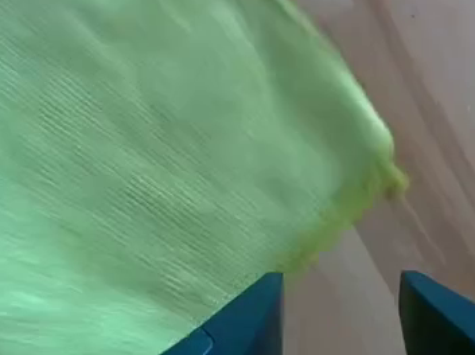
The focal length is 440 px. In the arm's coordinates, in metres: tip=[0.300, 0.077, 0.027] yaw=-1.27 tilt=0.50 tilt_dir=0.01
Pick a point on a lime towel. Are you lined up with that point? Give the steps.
Lime towel: pixel (131, 144)
Spot straight below the gripper: (316, 283)
Gap right in the image ≈ -0.061 m
Gap up in the image ≈ 0.045 m
Image right, in the arm's axes = (cos(yaw), sin(yaw)) = (cos(-1.27), sin(-1.27)) = (0.296, -0.955)
Image up, in the arm's axes = (-sin(yaw), cos(yaw)) = (0.955, 0.296)
Move = gap right × image right + gap up × image up = -0.061 × (0.296, -0.955) + 0.045 × (0.955, 0.296) = (0.025, 0.072) m
Target = tip + move = (0.300, 0.077) + (0.025, 0.072) = (0.325, 0.149) m
Length of the move = √(0.025² + 0.072²) = 0.076 m
Lined up (within 0.02 m)? 0.076 ≥ 0.02, so no
